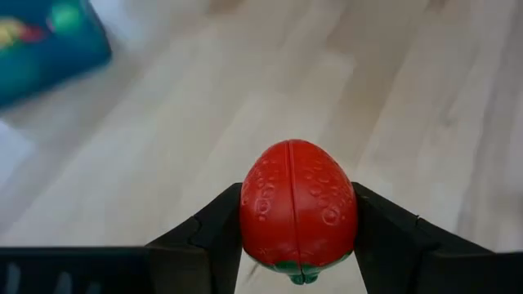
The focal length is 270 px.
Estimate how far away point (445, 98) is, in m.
0.273
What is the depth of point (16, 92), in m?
0.326
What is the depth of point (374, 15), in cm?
32.9
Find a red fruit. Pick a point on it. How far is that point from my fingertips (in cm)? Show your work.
Where the fingertips would meet: pixel (288, 195), depth ≈ 11.0 cm
Red fruit: pixel (298, 213), depth ≈ 7.5 cm
Ahead = object depth - fingertip depth = 7.5 - 11.0 = -3.5 cm
Right of the fingertips ≈ 0.0 cm
Down from the fingertips ≈ -0.1 cm
Distance = √(ahead² + right² + down²) = √((-3.5)² + 0.0² + (-0.1)²) = 3.5 cm
